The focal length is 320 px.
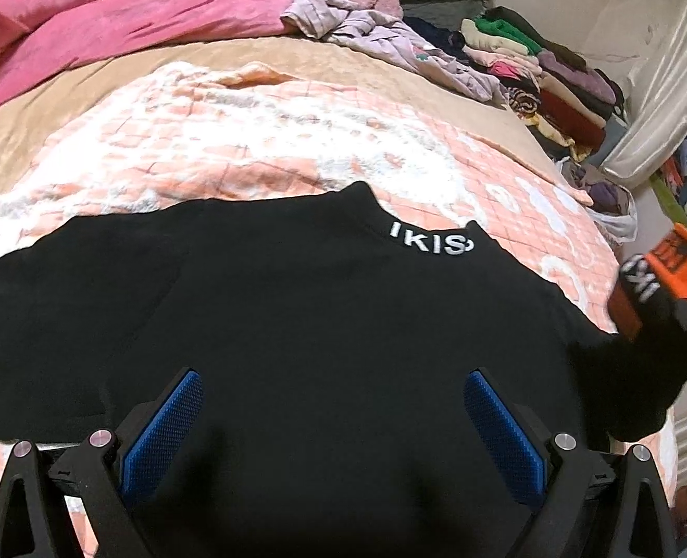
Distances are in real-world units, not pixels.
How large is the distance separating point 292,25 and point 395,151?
0.593 m

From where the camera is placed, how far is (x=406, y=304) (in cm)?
22.4

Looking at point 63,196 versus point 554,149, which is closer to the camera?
point 63,196

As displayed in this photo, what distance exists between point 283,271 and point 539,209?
0.461 metres

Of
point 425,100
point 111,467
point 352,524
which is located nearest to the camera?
point 111,467

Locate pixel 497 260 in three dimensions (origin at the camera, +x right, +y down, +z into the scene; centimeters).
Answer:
(15.2, -1.9, 29.1)

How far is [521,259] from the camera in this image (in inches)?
13.25

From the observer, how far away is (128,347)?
14.0 centimetres

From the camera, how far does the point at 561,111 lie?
123.1 centimetres

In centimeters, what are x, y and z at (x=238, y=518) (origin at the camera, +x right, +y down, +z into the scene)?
(-4.9, 11.3, 11.5)

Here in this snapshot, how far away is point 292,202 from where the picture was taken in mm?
238

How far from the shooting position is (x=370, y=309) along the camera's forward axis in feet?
0.693

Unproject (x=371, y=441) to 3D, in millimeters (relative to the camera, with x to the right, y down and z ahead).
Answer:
(16, 88, 158)

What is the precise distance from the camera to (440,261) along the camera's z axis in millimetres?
264

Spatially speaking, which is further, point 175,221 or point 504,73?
point 504,73

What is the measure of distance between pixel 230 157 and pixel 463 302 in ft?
0.799

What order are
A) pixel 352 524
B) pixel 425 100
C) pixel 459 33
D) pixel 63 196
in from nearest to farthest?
pixel 352 524 < pixel 63 196 < pixel 425 100 < pixel 459 33

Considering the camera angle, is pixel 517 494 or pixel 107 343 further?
pixel 107 343

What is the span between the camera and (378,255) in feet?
0.798

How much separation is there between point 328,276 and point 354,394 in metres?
0.081

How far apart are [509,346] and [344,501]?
0.588 feet

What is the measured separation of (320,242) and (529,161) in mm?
623

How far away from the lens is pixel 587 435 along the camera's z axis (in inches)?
8.26
